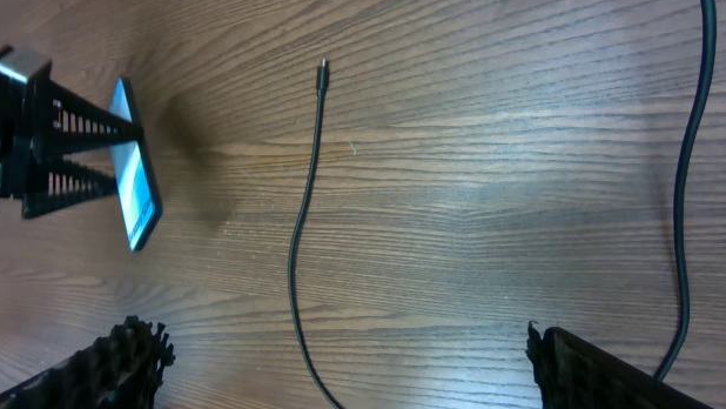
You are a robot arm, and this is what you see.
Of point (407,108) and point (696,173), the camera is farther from point (407,108).
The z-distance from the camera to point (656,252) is 254 millimeters.
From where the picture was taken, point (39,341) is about 623 millimeters away.
